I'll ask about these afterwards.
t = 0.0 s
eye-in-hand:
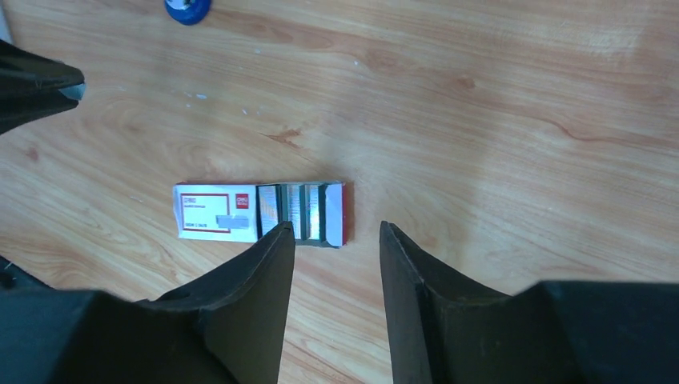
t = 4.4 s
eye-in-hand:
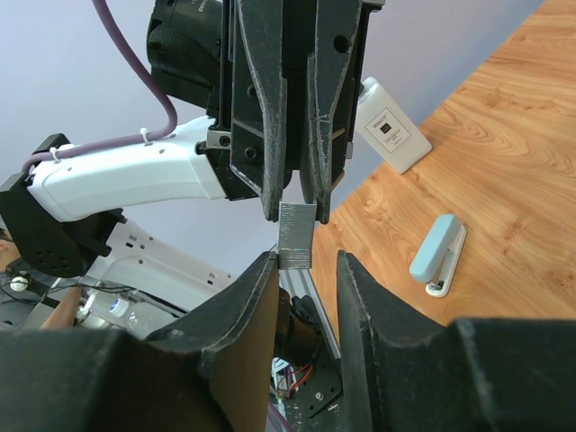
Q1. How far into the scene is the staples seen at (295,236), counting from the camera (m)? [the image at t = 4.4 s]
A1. Roughly 0.14 meters

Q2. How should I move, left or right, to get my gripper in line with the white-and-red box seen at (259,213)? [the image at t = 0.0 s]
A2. Left

